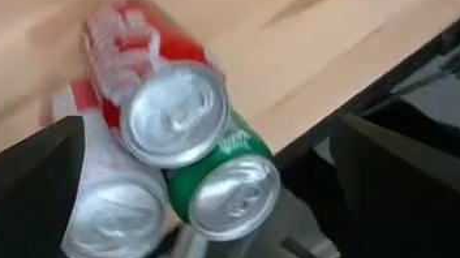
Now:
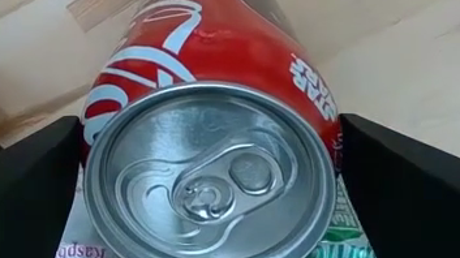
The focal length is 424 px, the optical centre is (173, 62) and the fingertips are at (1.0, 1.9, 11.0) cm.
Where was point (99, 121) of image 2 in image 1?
[121, 92]
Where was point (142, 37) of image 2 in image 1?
[128, 46]
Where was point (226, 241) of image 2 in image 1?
[188, 136]
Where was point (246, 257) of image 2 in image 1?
[197, 142]
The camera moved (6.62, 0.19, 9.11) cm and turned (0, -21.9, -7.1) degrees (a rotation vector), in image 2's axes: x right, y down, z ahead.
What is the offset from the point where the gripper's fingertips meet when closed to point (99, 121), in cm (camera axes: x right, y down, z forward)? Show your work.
Match in image 1: (121, 92)
Lens distortion: small
Without the rotation = (121, 92) rotated by (0, 21.9, 7.1) degrees = (282, 96)
Disparity in x = 282 - 99 = 183 px
Pixels from centre = 282 - 173 = 109 px
Depth = (focal length * move right - pixels from centre * move ahead) / disparity = (424 * 6.62 - 109 * 9.11) / 183 = (2806.88 - 992.99) / 183 = 1813.89 / 183 = 9.9 cm
Right of the camera = (x - centre x) * depth / focal length = (99 - 173) * 9.9 / 424 = -1.7 cm
Down from the camera = (y - centre y) * depth / focal length = (121 - 62) * 9.9 / 424 = 1.4 cm
Offset = (right, down, depth) - fingertips = (-1.7, 1.4, 9.9) - (1.0, 1.9, 11.0) = (-2.7, -0.5, -1.1) cm
Between the fingers? maybe
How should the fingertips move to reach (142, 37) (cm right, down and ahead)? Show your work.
Match in image 1: (128, 46)
Lens distortion: small
Without the rotation = (128, 46) rotated by (0, 21.9, 7.1) degrees = (295, 50)
Disparity in x = 295 - 142 = 153 px
Pixels from centre = 295 - 173 = 122 px
Depth = (focal length * move right - pixels from centre * move ahead) / disparity = (424 * 6.62 - 122 * 9.11) / 153 = (2806.88 - 1111.42) / 153 = 1695.46 / 153 = 11.1 cm
Right of the camera = (x - centre x) * depth / focal length = (142 - 173) * 11.1 / 424 = -0.8 cm
Down from the camera = (y - centre y) * depth / focal length = (37 - 62) * 11.1 / 424 = -0.7 cm
Offset = (right, down, depth) - fingertips = (-0.8, -0.7, 11.1) - (1.0, 1.9, 11.0) = (-1.8, -2.6, 0.1) cm
Between the fingers? no
